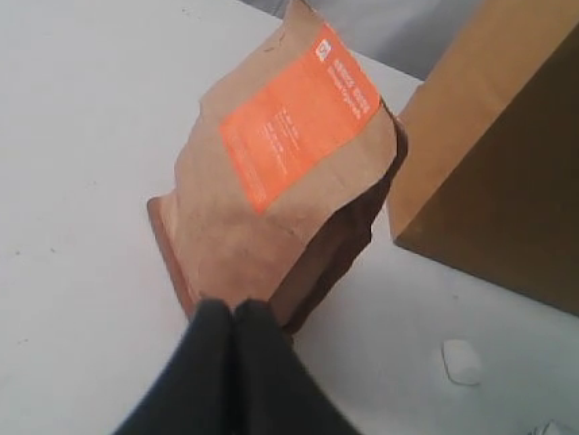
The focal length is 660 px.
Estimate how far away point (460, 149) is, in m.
0.46
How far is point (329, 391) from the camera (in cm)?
40.4
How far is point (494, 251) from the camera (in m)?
0.52
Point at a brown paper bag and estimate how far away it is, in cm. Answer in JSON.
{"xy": [293, 154], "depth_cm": 33.5}
